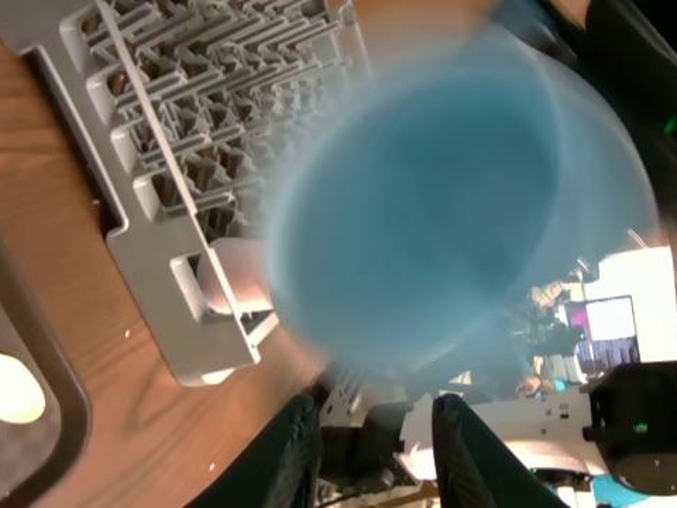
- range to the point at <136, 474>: 40.0 cm.
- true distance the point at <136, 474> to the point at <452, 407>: 40.4 cm.
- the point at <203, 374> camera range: 43.2 cm.
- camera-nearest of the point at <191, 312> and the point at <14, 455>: The point at <14, 455>.
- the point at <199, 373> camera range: 43.2 cm.
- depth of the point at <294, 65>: 68.9 cm.
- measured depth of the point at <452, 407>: 8.3 cm.
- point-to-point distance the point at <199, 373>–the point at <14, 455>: 14.4 cm.
